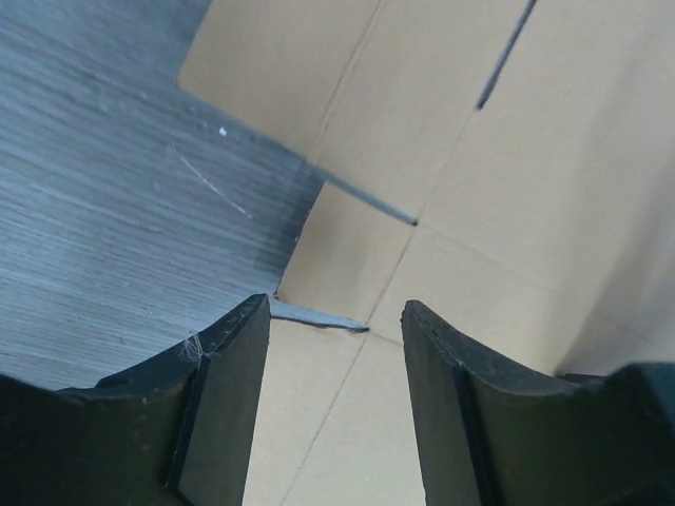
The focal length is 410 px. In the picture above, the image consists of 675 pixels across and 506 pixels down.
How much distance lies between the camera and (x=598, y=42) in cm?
20.8

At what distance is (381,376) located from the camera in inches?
8.69

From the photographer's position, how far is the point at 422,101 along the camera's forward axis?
188 millimetres

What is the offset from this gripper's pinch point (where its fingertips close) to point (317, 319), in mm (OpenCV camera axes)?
(-7, 15, 52)

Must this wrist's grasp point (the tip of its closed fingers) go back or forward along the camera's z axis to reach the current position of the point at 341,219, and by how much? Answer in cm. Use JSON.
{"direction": "forward", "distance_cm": 4.2}

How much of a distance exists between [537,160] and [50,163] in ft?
0.73

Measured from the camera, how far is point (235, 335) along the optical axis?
103mm

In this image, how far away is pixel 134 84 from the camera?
15.3 centimetres

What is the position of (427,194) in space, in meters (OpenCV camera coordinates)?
(0.044, -0.029, 0.201)

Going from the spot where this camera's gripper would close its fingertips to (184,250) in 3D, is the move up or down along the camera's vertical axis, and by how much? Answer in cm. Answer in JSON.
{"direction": "up", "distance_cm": 1.9}

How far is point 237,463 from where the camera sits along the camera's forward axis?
0.10 m

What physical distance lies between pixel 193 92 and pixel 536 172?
0.17m

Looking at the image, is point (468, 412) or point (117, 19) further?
point (117, 19)

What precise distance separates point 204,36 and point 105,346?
133 millimetres

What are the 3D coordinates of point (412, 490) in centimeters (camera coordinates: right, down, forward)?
(4.6, 14.4, 25.0)

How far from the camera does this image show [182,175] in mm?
166

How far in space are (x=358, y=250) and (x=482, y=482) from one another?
13.5 centimetres

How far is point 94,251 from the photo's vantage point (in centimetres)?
16.4

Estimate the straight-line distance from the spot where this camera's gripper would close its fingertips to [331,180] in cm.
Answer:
6.2

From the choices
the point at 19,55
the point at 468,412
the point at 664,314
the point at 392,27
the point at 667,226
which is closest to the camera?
the point at 468,412

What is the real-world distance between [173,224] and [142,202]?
0.01 metres

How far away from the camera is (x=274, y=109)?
17.0cm

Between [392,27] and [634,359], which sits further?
[634,359]

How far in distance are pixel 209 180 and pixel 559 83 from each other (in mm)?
179

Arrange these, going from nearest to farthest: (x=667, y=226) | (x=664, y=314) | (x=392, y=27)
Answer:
(x=392, y=27), (x=667, y=226), (x=664, y=314)

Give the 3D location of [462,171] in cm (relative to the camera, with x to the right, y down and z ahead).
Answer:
(6.2, -4.1, 20.4)

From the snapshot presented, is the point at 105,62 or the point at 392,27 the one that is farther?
the point at 392,27
